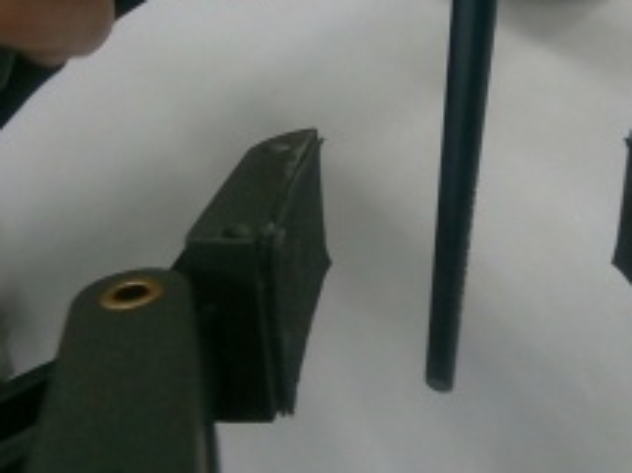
What distance is point (630, 239) from the camera at?
Answer: 10.1 centimeters
Point (333, 66) vs point (548, 104): is the first one farther from the camera? Write 1 for yes and 0 for no.
Answer: 1
Determine whether point (77, 453) or point (268, 395) is closer to the camera.
Answer: Point (77, 453)
